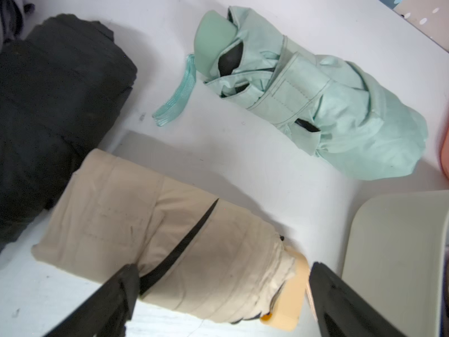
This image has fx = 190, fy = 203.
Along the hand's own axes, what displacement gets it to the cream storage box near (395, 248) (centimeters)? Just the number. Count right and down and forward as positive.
(+13.1, +3.0, +3.9)

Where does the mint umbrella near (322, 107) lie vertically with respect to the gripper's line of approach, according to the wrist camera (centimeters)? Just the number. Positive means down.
-6.2

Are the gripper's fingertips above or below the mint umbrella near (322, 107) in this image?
below

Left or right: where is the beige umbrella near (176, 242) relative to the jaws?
left

